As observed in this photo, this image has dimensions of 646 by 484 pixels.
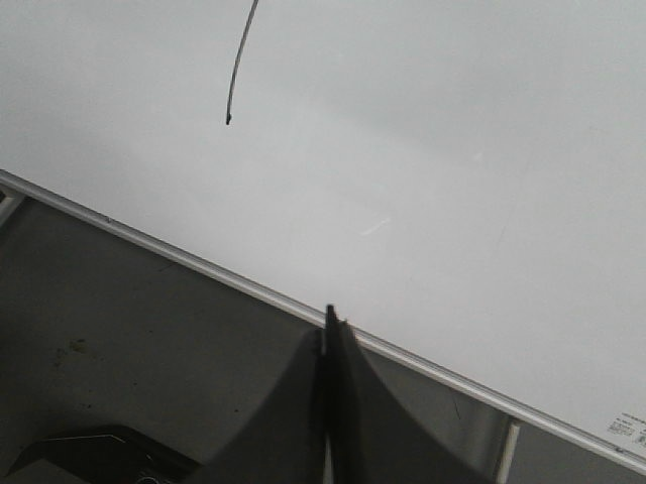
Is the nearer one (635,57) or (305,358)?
(305,358)

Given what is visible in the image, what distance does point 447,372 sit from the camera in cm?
46.6

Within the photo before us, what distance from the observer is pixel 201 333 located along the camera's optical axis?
119.0cm

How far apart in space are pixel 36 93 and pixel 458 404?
1.032m

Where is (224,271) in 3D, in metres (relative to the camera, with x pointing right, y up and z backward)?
(-0.096, -0.042, -0.500)

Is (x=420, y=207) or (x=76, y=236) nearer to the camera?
(x=420, y=207)

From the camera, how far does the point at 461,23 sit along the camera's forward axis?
0.323m

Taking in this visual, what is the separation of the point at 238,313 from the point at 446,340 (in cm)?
82.8

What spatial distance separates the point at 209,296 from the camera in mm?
1228

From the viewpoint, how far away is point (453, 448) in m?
1.103

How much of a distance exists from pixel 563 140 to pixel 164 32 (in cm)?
30.9

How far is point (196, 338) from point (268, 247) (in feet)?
2.604

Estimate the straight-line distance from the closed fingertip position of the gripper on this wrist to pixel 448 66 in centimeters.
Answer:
27.8

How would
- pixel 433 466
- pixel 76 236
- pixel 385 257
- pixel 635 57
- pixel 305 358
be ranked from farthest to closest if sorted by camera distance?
pixel 76 236, pixel 385 257, pixel 635 57, pixel 305 358, pixel 433 466

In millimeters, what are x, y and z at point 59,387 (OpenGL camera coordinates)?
(-585, -353, -1126)

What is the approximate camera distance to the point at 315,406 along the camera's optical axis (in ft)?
0.267

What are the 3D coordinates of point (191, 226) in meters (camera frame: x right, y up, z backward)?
(-0.126, 0.004, -0.486)

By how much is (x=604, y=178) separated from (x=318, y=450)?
339 millimetres

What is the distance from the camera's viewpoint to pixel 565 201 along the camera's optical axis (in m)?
0.357

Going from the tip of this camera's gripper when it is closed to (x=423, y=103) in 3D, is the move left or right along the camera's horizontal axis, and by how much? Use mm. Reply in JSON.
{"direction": "right", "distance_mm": 71}

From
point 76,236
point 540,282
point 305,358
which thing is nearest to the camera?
point 305,358

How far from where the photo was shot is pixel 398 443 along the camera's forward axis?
6.9 cm

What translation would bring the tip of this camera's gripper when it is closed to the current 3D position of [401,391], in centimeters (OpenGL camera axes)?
(18.4, -33.9, -103.1)

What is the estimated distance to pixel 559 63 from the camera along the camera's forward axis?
31.6cm

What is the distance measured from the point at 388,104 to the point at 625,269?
21.1 cm

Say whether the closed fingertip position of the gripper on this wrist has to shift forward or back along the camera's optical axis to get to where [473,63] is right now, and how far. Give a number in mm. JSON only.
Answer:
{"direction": "forward", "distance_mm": 216}

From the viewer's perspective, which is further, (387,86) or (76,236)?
(76,236)
